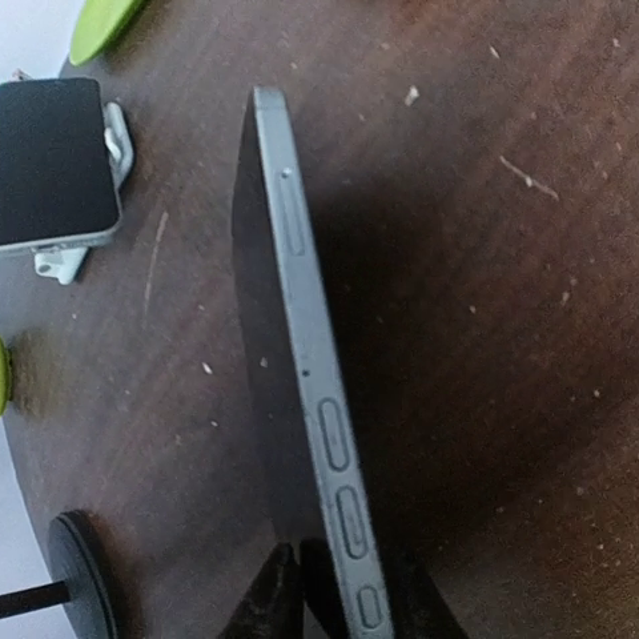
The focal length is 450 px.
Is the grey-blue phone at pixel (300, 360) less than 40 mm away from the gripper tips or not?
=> no
